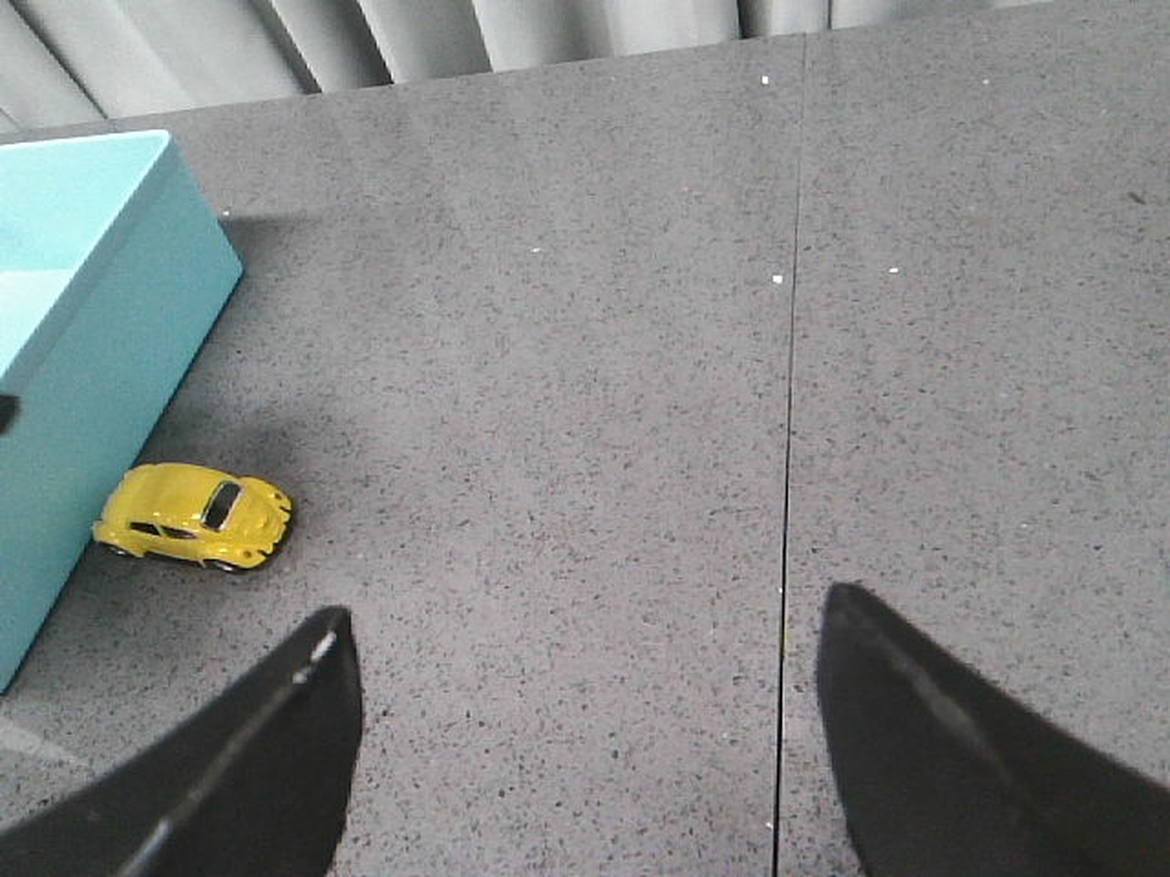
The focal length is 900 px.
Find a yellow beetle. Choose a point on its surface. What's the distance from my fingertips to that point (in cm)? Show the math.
Where the fingertips would meet: at (602, 664), depth ~ 11.7 cm
Yellow beetle: at (205, 516), depth ~ 42.9 cm
Forward = object depth - fingertip depth = 42.9 - 11.7 = 31.2 cm
Right of the fingertips ~ -18.0 cm
Down from the fingertips ~ 1.5 cm
Straight-line distance = sqrt(forward**2 + right**2 + down**2) = sqrt(31.2**2 + (-18.0)**2 + 1.5**2) = 36.1 cm
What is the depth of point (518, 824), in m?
0.344
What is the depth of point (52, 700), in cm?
42.6
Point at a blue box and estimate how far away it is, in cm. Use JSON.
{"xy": [119, 265], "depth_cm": 48.1}
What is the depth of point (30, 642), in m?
0.443
